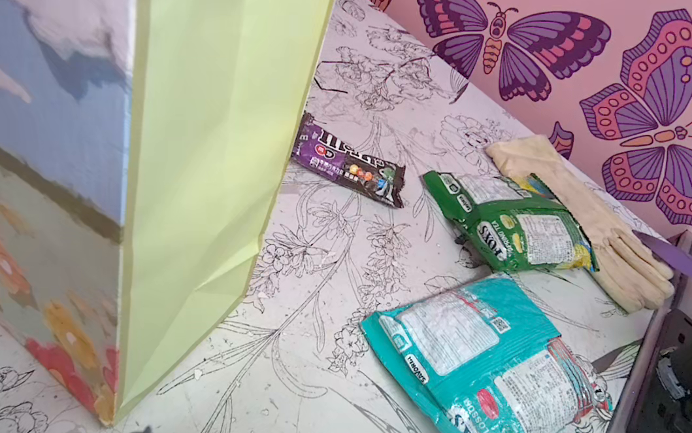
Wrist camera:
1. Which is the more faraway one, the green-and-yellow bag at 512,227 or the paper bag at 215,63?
the green-and-yellow bag
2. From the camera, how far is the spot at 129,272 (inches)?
6.2 inches
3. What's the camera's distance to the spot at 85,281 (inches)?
6.7 inches
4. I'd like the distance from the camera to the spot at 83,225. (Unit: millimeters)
149 millimeters
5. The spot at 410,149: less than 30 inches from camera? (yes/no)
yes
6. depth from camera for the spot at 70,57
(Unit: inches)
4.4 inches
